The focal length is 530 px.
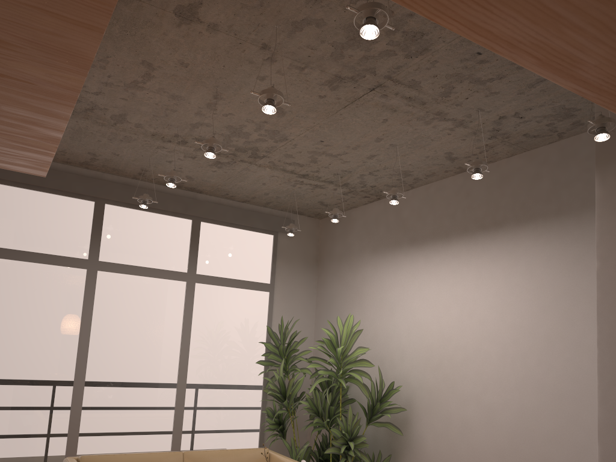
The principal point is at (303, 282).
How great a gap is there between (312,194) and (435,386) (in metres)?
2.37

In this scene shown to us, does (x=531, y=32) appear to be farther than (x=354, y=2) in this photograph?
No

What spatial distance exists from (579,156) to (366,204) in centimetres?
250

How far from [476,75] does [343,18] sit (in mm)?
936

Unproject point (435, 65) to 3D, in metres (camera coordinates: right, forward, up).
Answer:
(0.76, 3.05, 1.25)

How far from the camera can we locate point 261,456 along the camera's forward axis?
474 centimetres

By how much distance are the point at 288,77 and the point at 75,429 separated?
3.84 metres

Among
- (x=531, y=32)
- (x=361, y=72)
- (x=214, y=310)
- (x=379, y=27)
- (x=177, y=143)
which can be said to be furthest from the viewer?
(x=214, y=310)

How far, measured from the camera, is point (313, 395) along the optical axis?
16.1 feet

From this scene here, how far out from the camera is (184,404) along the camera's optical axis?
223 inches

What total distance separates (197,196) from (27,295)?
2.01 meters

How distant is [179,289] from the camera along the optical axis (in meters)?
5.72

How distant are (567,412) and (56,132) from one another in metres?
3.55

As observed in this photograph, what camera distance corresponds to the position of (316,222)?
671 cm

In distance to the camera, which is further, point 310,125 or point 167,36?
point 310,125

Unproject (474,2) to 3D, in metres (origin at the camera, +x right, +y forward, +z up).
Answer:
(0.51, 1.59, 0.84)

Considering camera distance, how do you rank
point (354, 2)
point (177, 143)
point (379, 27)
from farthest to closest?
point (177, 143)
point (354, 2)
point (379, 27)

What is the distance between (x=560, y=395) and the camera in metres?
3.71

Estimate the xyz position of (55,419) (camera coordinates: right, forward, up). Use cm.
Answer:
(-234, 501, -129)

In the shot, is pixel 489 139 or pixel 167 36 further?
pixel 489 139

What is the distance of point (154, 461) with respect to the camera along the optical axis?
13.9 ft

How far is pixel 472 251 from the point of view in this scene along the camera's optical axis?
455 cm

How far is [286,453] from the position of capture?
246 inches
